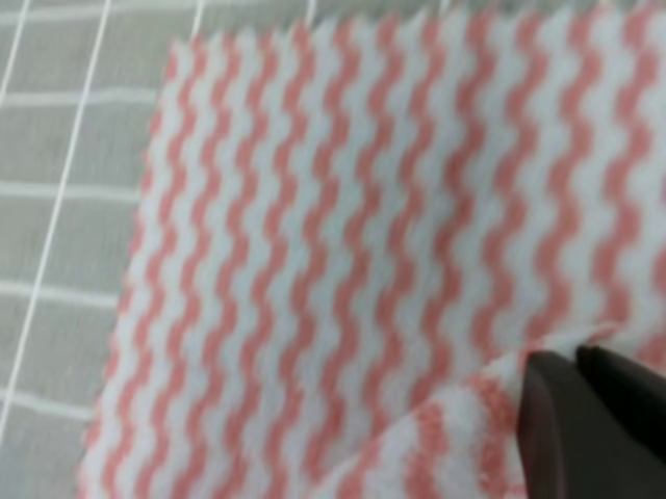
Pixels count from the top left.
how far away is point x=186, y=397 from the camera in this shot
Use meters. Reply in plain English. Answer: It's roughly 0.206m from the lens.
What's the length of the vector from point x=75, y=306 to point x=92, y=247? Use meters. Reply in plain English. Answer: About 0.022m.
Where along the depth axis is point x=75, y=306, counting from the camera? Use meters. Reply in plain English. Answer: About 0.232m from the camera.
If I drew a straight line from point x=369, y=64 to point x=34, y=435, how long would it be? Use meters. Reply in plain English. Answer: Somewhere around 0.172m.
